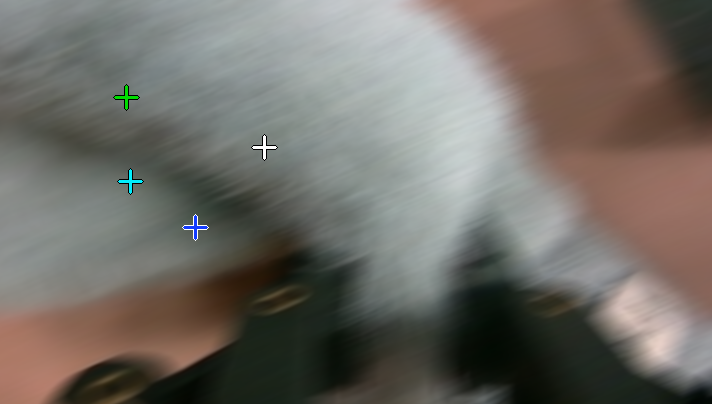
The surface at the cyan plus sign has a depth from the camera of 10.7cm.
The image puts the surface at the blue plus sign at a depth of 11.1cm.
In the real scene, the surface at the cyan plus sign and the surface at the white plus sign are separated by 4.5cm, point to point.
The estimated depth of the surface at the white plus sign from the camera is 8.2cm.
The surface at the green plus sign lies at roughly 8.0cm from the camera.
